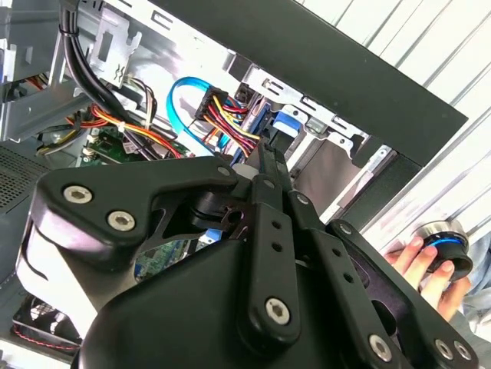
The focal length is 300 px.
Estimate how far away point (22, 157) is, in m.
0.354
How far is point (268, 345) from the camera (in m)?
0.060
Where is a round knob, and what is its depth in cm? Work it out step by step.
Location: (445, 240)
Opposite edges: (434, 221), (457, 279)
Size in the image = sqrt((457 - 434)**2 + (279 - 221)**2) = 62 px
True size ~ 7.6 cm
Distance = focal length * true size / size in the image = 300 * 7.6 / 62 = 36.8 cm
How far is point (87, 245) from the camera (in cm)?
6.8
